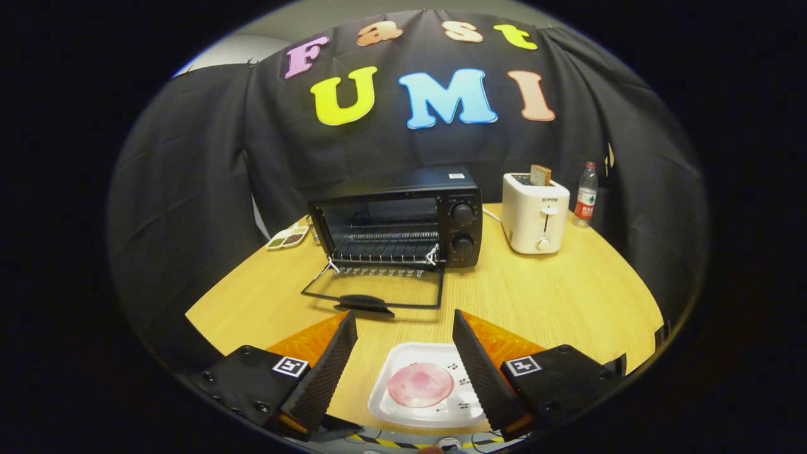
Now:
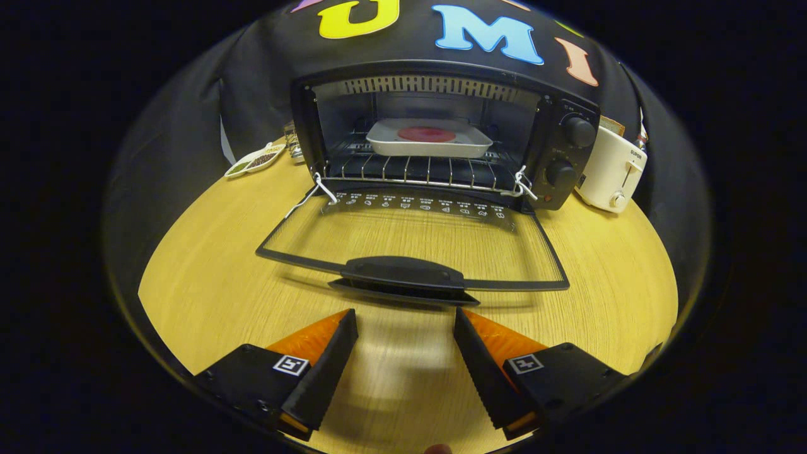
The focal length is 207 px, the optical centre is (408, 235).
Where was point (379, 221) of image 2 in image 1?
[363, 281]
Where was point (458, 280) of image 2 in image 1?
[382, 303]
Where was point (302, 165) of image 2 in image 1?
[320, 246]
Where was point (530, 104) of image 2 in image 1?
[433, 204]
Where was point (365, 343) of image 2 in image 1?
hidden
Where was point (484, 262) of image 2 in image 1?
[413, 300]
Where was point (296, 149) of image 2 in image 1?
[316, 235]
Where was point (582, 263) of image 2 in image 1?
[491, 297]
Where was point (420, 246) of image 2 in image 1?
[381, 293]
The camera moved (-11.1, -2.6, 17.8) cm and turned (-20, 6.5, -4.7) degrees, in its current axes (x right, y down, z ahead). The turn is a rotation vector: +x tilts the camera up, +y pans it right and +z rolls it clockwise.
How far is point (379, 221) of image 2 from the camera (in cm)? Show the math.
Same point in image 1: (363, 281)
Lens distortion: too large to triangulate
Depth ≈ 22.6 cm
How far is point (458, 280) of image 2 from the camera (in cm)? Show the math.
Same point in image 1: (382, 303)
Lens distortion: too large to triangulate
Depth ≈ 12.7 cm
